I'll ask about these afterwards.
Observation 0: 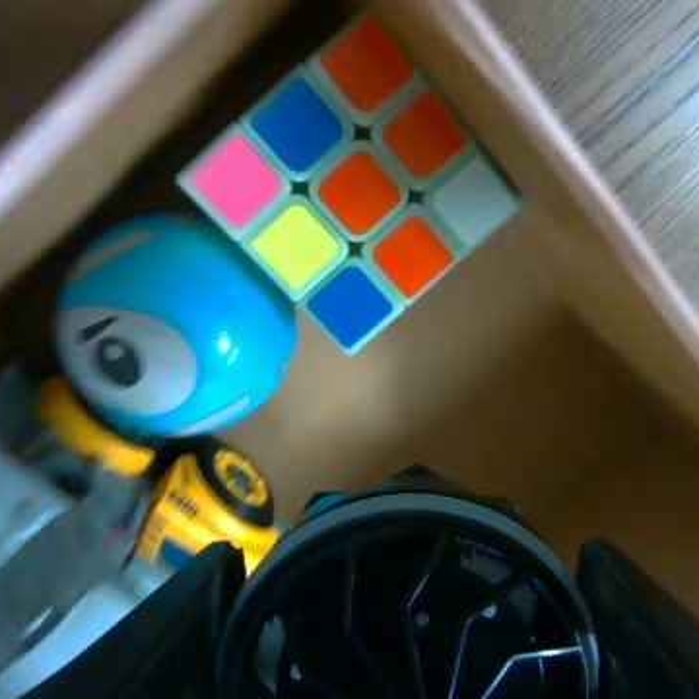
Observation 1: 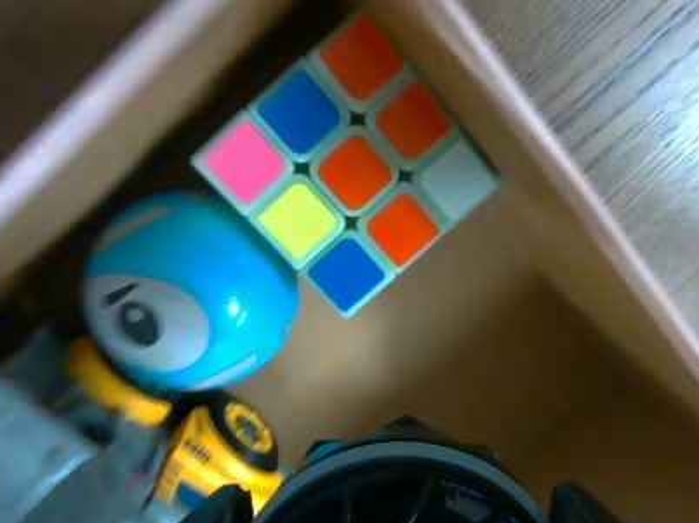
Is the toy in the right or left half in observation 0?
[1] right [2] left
2
